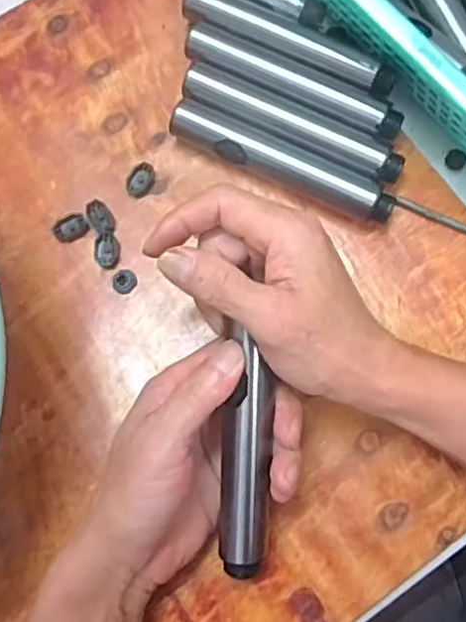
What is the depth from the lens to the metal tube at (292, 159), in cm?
41.9
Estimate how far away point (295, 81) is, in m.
0.422
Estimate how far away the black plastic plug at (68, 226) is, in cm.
41.9
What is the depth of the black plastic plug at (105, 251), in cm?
41.2
